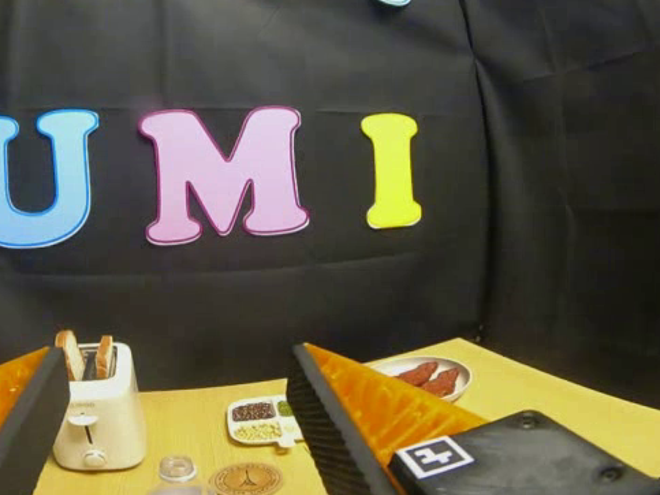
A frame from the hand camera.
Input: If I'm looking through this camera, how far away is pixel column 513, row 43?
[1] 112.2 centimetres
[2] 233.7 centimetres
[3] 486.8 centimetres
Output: 1
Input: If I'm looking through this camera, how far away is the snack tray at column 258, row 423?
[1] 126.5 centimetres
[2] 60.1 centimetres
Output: 2
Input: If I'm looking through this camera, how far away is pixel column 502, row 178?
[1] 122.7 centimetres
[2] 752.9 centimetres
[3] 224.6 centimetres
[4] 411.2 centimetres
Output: 1
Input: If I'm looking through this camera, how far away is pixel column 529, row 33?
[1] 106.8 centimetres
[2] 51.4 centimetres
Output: 1
